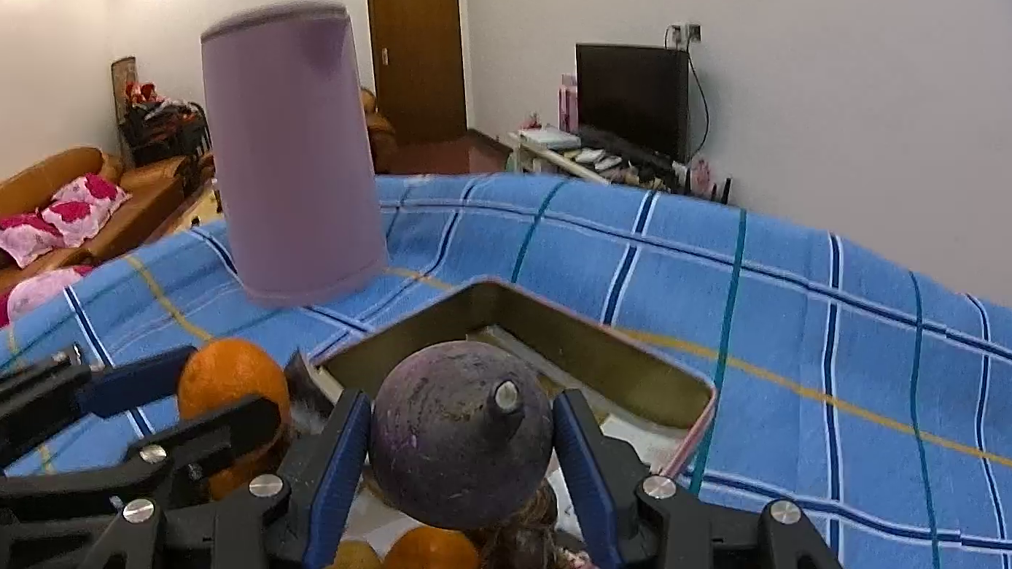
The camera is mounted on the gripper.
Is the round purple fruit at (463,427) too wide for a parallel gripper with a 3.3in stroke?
No.
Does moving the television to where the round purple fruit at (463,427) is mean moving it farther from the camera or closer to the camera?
closer
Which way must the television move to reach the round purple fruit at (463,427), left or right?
left
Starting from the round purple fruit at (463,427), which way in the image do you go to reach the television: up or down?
up
